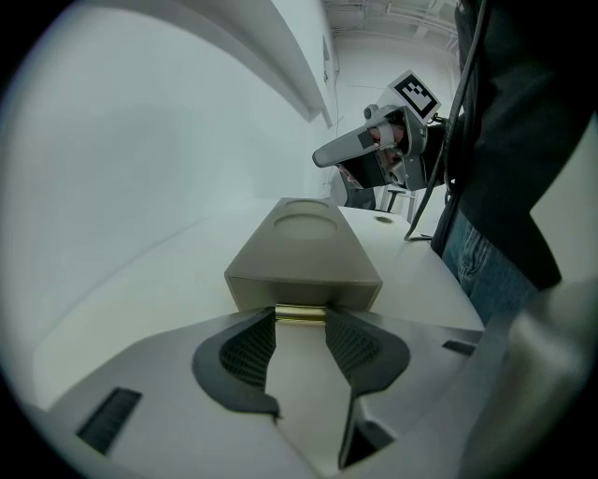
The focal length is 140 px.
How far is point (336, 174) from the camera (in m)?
1.88
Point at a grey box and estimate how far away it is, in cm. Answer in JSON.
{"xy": [304, 254], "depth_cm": 13.3}
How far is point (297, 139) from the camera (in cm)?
97.5
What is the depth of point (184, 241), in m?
0.27
